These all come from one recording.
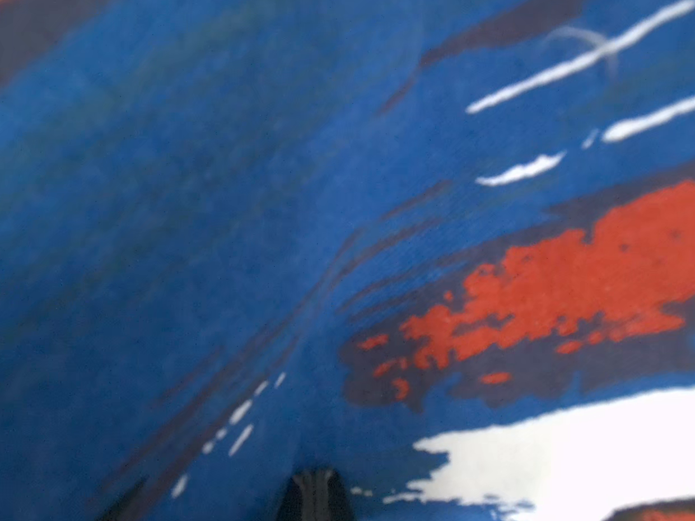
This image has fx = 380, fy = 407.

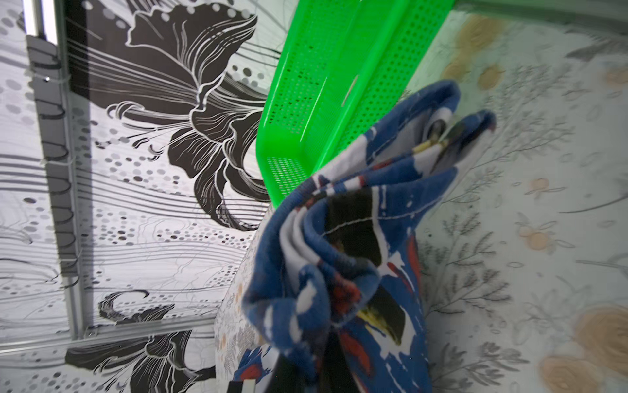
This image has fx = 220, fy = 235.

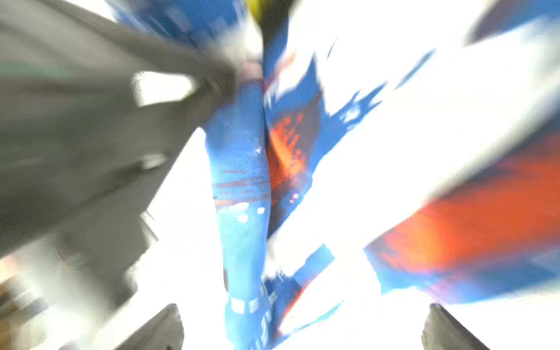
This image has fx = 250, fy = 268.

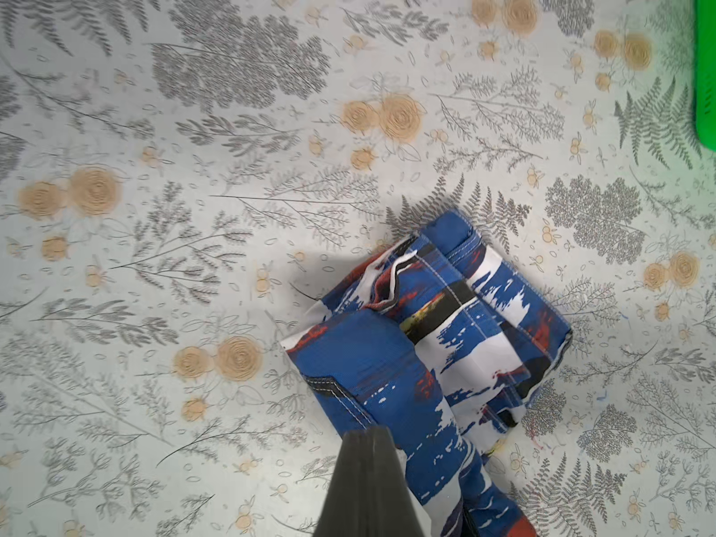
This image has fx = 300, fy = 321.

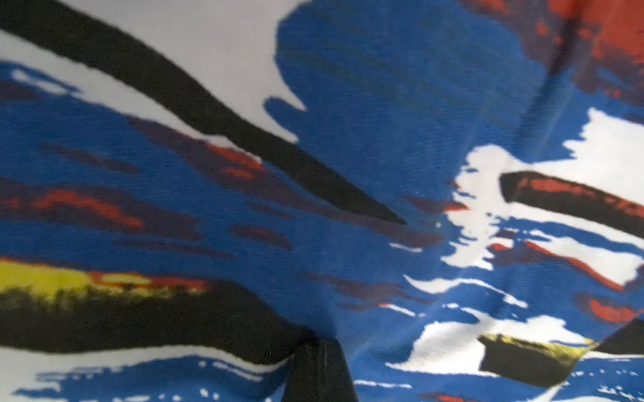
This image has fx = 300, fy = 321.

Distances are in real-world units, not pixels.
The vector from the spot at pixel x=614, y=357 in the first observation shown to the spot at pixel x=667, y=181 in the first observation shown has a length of 3 centimeters.
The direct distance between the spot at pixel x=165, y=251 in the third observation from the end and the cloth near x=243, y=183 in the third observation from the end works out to 16 centimeters.
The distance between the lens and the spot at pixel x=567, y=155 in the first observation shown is 7 centimeters.
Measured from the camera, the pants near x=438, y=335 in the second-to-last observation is 25 centimeters away.
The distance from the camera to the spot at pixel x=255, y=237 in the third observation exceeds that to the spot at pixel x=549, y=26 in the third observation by 6 centimeters.
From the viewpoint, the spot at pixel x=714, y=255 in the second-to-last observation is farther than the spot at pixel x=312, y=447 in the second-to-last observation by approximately 7 centimeters.
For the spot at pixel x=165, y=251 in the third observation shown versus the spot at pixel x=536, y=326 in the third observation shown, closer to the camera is the spot at pixel x=536, y=326 in the third observation shown.
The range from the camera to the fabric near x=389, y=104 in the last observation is 7 centimeters.
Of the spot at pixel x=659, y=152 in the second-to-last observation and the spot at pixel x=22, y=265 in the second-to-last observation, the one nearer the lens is the spot at pixel x=22, y=265 in the second-to-last observation.
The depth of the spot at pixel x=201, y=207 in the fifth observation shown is 7 centimeters.
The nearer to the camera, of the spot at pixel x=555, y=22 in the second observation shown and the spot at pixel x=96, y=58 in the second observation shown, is the spot at pixel x=555, y=22 in the second observation shown.
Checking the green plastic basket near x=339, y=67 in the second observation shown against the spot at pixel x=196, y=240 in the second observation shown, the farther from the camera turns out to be the spot at pixel x=196, y=240 in the second observation shown.
